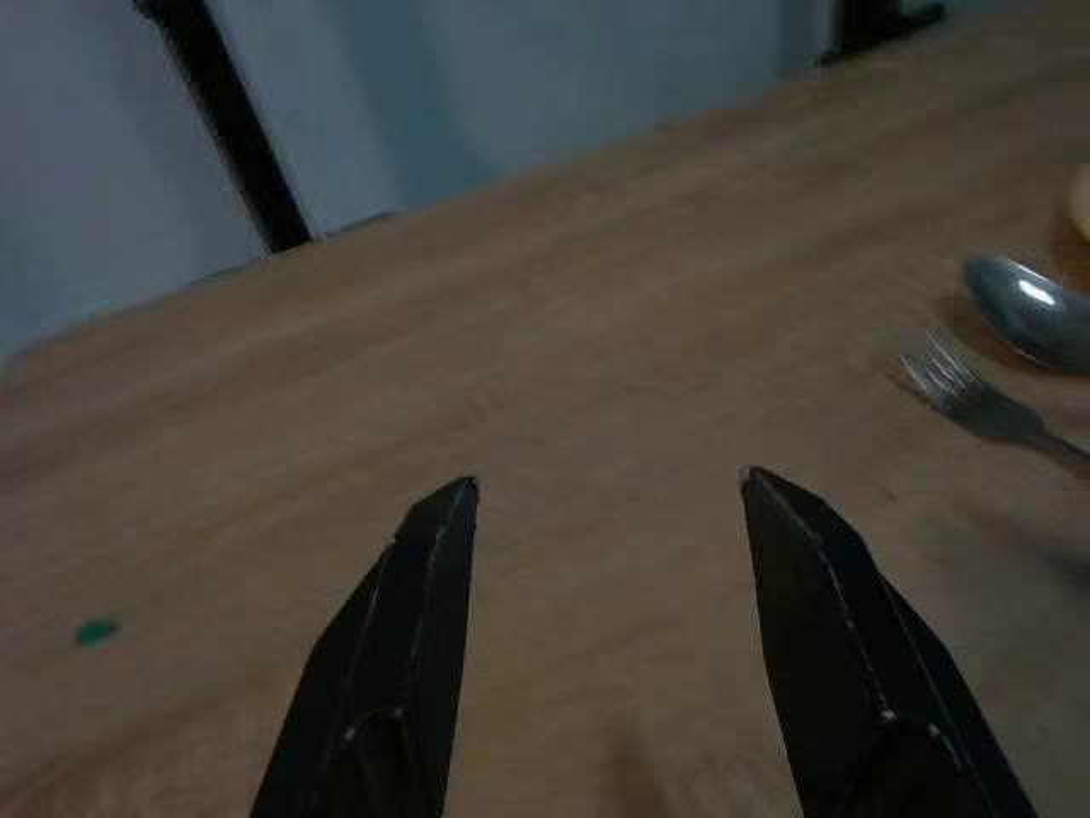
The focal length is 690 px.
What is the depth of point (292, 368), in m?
0.36
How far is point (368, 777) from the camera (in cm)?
6.4
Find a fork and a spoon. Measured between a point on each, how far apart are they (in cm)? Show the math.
Fork: at (944, 375), depth ~ 26.6 cm
Spoon: at (1039, 316), depth ~ 25.7 cm
Gap across the image ~ 3.8 cm
Depth gap = 26.6 - 25.7 = 0.9 cm
Straight-line distance = sqrt(gap across the image**2 + depth gap**2) = sqrt(3.8**2 + 0.9**2) = 3.9 cm
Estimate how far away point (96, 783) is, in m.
0.20
